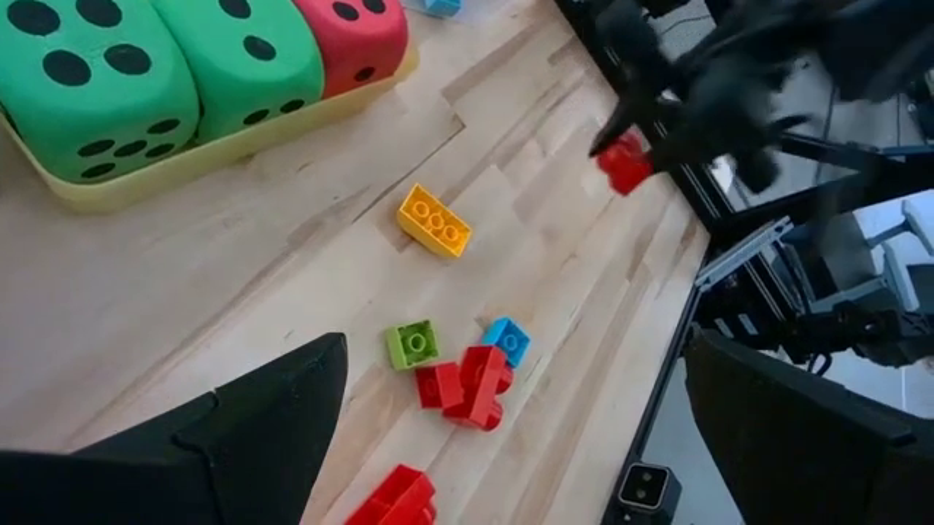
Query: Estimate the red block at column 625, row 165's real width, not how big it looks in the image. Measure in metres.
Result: 0.033 metres.
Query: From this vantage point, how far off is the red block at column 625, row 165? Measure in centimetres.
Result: 38.8 centimetres.
